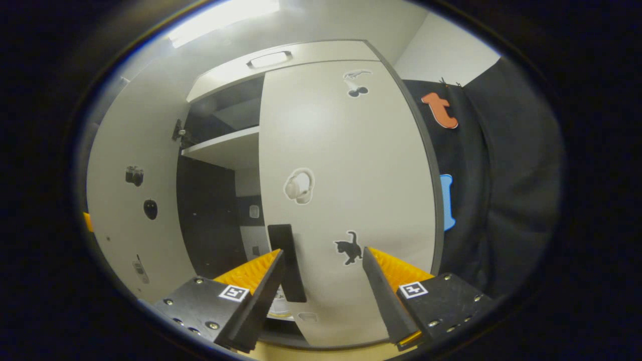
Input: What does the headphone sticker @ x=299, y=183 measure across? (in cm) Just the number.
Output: 3.8
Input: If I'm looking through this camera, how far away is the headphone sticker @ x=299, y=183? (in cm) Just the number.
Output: 21.2
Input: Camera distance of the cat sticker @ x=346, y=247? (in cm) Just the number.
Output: 20.2
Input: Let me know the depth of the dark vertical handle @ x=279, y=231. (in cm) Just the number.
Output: 17.2
